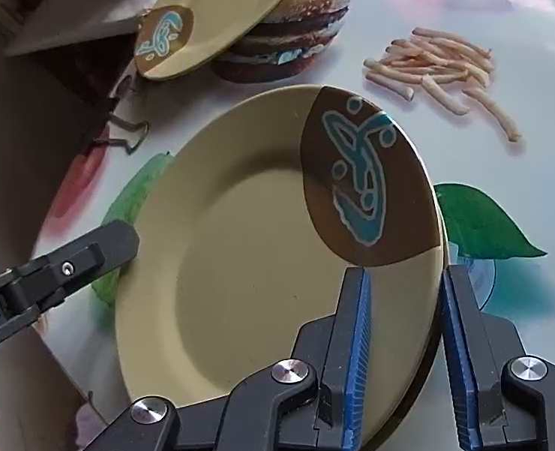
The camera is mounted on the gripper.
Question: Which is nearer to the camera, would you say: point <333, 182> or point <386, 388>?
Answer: Point <386, 388>

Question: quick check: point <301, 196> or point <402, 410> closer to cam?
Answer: Point <402, 410>

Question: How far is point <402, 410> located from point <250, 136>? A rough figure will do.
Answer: 5 inches

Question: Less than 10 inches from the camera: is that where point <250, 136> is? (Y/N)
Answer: Y

